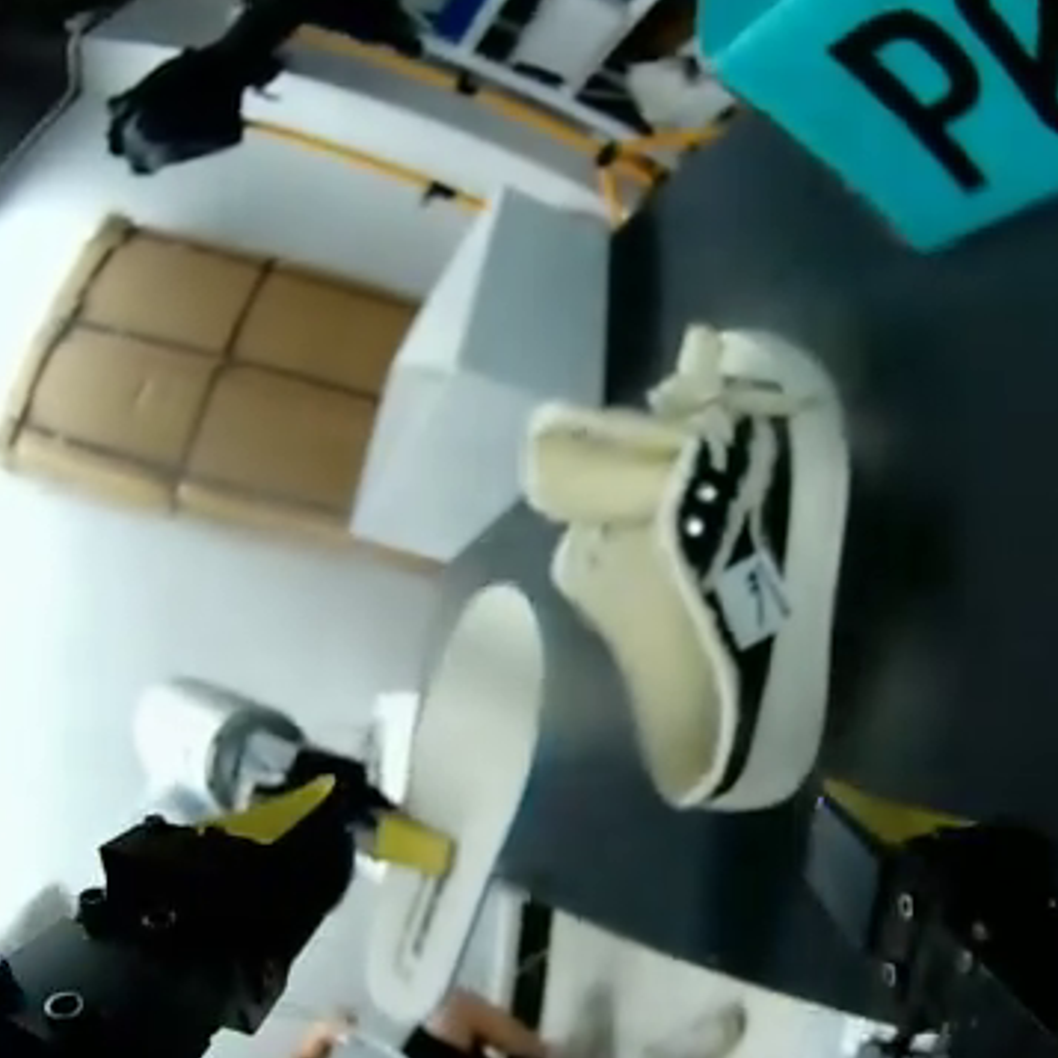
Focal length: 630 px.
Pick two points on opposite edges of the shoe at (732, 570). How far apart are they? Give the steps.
Physical size ≈ 13.8 cm
Edges: (552, 570), (837, 570)
Size in pixels = 837 - 552 = 285 px
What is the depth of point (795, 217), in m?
0.37
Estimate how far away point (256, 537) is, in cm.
147.3
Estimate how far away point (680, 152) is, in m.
2.04
